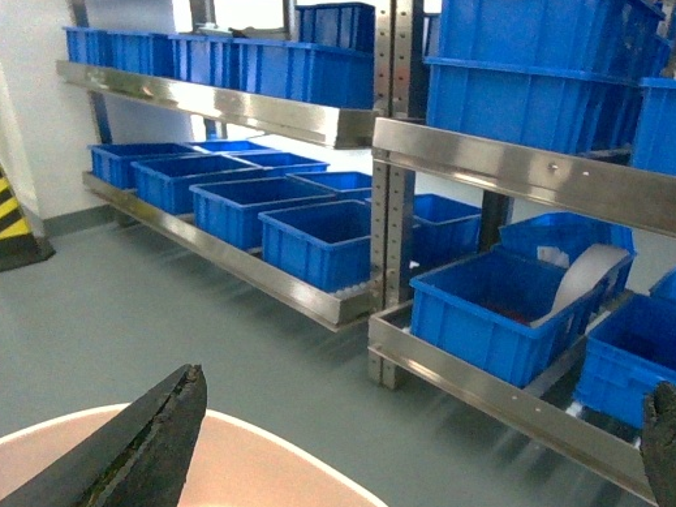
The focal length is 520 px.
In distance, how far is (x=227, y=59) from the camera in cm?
167.0

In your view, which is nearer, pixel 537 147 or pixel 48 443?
pixel 48 443

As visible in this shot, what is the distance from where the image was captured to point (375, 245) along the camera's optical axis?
1.57 meters

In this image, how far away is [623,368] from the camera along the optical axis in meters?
1.11

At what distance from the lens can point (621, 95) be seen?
1141mm

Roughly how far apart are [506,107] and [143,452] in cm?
113.0

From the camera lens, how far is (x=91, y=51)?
2.40 m

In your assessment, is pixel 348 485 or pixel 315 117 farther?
pixel 315 117

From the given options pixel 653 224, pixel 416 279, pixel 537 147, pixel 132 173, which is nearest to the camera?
pixel 653 224

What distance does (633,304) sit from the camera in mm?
1437

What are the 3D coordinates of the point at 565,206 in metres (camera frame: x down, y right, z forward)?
(-0.088, 0.430, 0.957)

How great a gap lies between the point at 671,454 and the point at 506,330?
119.4cm

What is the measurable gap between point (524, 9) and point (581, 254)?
2.731 ft

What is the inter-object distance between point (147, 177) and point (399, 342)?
4.973 ft

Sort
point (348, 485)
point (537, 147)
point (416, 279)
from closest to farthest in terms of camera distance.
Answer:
1. point (348, 485)
2. point (537, 147)
3. point (416, 279)

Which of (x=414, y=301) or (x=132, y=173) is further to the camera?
(x=132, y=173)

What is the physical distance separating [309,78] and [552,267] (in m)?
0.94

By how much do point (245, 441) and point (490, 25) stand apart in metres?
1.06

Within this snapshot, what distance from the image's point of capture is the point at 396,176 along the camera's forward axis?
1.44 meters

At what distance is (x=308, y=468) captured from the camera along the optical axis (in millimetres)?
230

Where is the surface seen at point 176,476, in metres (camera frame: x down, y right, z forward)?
(0.038, -0.028, 0.092)

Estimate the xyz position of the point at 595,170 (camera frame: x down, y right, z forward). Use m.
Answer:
(-0.154, 0.476, 0.932)

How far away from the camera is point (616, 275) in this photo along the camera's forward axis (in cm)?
155.7
